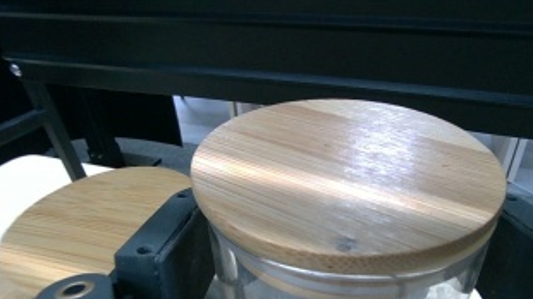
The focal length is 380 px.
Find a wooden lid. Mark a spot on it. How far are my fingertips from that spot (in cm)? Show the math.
Where the fingertips would meet: at (335, 204), depth ≈ 11.2 cm
Wooden lid: at (348, 186), depth ≈ 6.3 cm
Forward = object depth - fingertip depth = 6.3 - 11.2 = -4.9 cm
Right of the fingertips ≈ -0.2 cm
Down from the fingertips ≈ -0.6 cm
Distance = √(forward² + right² + down²) = √((-4.9)² + (-0.2)² + (-0.6)²) = 4.9 cm
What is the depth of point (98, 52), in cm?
23.8
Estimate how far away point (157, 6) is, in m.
0.206
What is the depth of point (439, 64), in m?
0.172
